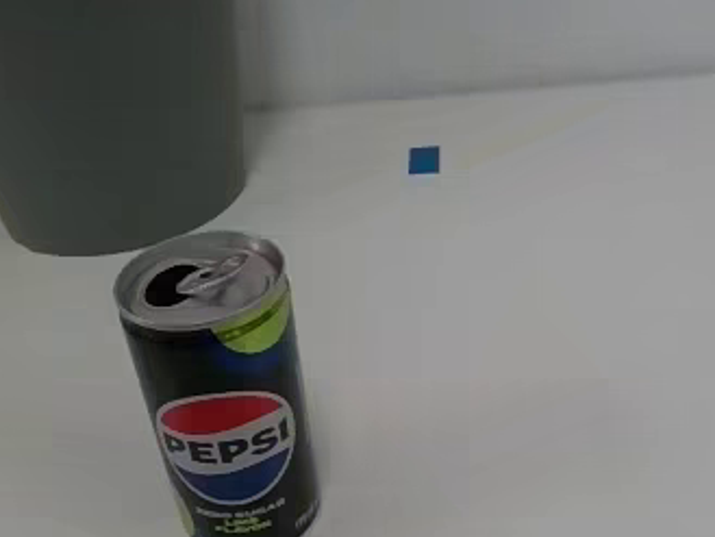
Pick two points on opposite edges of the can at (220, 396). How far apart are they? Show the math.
Real size ≈ 4.9 cm
Edge pixels: (149, 417), (301, 373)
Size in pixels = √((301 - 149)² + (417 - 373)²) = 158 px
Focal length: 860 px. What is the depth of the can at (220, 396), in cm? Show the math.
Depth = focal length · real size / size in pixels = 860 · 4.9 / 158 = 26.7 cm
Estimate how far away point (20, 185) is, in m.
0.460
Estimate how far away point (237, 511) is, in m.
0.284
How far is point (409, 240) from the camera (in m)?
0.454
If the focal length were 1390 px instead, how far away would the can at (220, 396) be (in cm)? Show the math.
Depth = focal length · real size / size in pixels = 1390 · 4.9 / 158 = 43.1 cm
